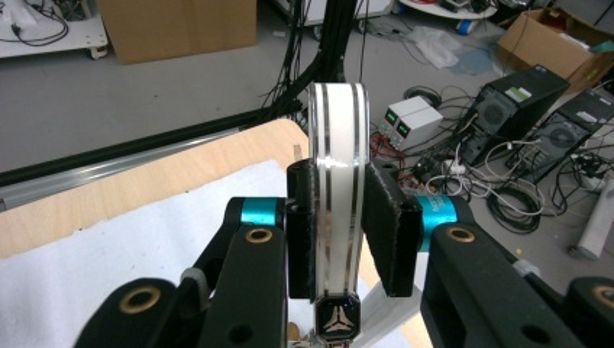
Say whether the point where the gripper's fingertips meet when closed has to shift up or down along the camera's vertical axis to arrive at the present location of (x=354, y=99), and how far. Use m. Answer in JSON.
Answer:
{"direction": "up", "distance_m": 0.031}

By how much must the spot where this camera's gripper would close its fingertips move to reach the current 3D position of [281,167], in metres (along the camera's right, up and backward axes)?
(-0.047, 0.020, -0.380)

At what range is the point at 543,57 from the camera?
5.756 ft

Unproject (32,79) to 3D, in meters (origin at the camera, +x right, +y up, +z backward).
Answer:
(-1.230, 0.431, -1.405)

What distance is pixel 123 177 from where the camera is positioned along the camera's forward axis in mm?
445

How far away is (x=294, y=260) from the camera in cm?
8.6

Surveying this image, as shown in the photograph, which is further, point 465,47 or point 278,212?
point 465,47

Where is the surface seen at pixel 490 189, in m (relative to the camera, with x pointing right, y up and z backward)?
(0.766, -0.060, -1.298)

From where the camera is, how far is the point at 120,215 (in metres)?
0.41

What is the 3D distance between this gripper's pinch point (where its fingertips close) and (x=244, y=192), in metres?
0.34

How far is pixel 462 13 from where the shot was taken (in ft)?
6.82

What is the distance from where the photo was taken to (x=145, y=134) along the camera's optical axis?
4.225 feet

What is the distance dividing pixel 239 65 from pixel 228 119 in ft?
1.44

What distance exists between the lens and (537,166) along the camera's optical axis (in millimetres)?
1296

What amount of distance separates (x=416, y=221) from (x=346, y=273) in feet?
0.14

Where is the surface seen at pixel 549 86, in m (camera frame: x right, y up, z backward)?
(0.974, 0.353, -1.245)

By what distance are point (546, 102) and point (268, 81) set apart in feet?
4.02

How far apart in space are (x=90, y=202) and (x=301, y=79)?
100.4 centimetres

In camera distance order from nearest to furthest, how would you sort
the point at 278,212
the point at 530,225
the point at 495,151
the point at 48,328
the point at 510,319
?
the point at 510,319 → the point at 278,212 → the point at 48,328 → the point at 530,225 → the point at 495,151

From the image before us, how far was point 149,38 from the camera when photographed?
1520 millimetres

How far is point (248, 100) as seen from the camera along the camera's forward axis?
1498mm

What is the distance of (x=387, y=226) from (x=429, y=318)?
0.077 ft

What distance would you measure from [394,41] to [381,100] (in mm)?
657

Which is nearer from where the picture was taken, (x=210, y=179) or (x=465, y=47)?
(x=210, y=179)

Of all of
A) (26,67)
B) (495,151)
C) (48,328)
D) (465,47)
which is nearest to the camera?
(48,328)

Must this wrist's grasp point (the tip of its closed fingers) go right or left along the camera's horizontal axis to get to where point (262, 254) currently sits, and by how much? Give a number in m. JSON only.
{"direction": "left", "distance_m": 0.018}

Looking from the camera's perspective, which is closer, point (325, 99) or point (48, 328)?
point (325, 99)
